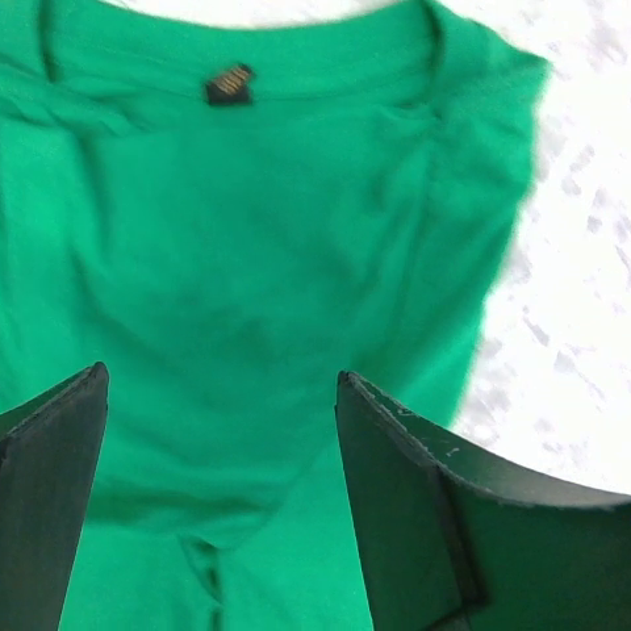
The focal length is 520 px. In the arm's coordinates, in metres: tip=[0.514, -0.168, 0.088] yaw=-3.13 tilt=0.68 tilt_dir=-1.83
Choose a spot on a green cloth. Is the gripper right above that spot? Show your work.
Green cloth: pixel (238, 255)
Spot straight below the gripper: (193, 325)
Offset right in the image ~ 0.018 m
Offset up in the image ~ 0.029 m
Image right, in the arm's axes = (cos(yaw), sin(yaw)) = (cos(-3.13), sin(-3.13)) = (-1.000, -0.012)
Image up, in the arm's axes = (-sin(yaw), cos(yaw)) = (0.012, -1.000)
Move = offset right * image right + offset up * image up = 0.018 * (-1.000, -0.012) + 0.029 * (0.012, -1.000) = (-0.018, -0.029) m
New position = tip + move = (0.514, -0.168) + (-0.018, -0.029) = (0.496, -0.197) m
Distance to move = sqrt((-0.018)**2 + (-0.029)**2) = 0.034 m
Lined up (within 0.02 m)? 0.034 >= 0.02, so no
